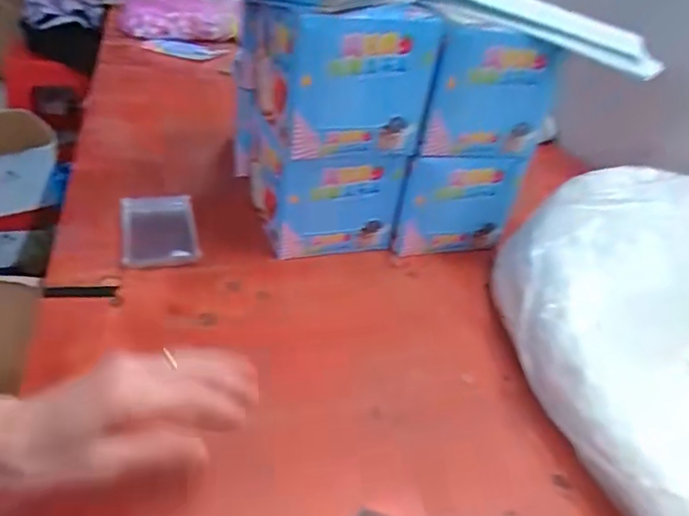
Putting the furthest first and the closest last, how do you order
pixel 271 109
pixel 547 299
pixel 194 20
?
1. pixel 194 20
2. pixel 271 109
3. pixel 547 299

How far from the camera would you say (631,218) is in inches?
19.92

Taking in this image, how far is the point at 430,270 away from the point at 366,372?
20.1 centimetres

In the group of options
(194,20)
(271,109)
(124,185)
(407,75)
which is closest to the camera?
(407,75)

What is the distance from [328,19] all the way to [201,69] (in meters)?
1.00

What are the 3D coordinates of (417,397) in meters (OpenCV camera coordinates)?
(0.064, 0.122, 0.451)

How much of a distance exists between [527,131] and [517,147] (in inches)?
0.84

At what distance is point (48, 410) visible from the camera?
0.27 metres

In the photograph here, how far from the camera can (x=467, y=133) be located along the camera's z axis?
1.858ft

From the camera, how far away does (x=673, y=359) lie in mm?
503

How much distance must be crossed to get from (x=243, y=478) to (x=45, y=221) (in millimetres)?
1360

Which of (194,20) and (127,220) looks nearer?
(127,220)

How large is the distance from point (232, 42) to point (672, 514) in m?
1.52

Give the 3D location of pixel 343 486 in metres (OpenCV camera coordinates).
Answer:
(-0.001, 0.164, 0.369)

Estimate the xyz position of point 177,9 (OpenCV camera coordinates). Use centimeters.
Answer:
(-49.6, -73.6, 148.9)

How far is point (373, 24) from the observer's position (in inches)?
18.95

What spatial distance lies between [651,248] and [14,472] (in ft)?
1.76

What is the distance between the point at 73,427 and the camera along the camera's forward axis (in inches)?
10.19

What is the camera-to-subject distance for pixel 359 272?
60.4cm

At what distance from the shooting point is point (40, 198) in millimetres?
1389

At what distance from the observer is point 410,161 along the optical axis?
576 millimetres

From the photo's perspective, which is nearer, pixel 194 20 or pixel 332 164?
pixel 332 164

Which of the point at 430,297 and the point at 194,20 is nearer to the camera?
the point at 430,297
